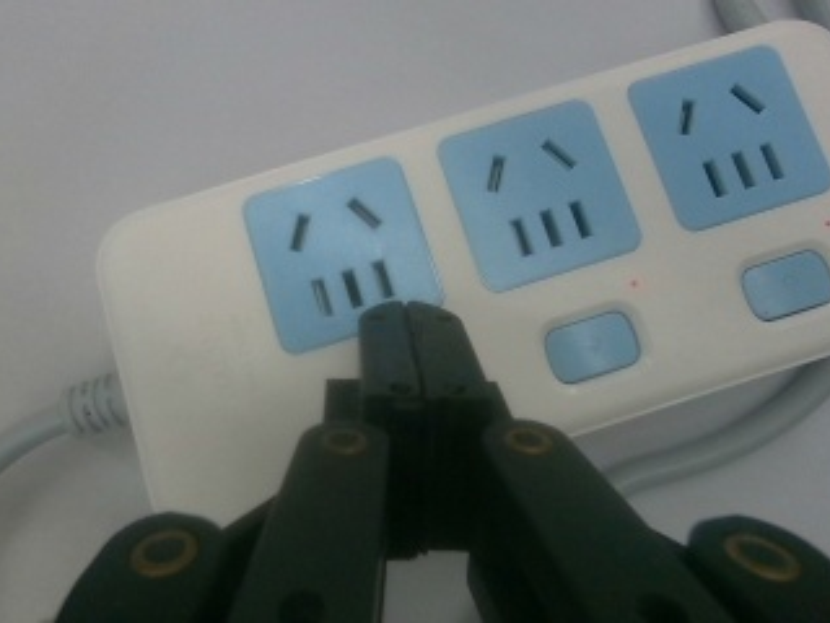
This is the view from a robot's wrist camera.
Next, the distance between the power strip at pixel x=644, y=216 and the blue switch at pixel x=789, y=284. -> about 31 mm
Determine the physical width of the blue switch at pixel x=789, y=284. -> about 11 mm
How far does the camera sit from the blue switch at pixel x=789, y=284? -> about 111 mm
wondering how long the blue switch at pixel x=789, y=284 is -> about 17 mm
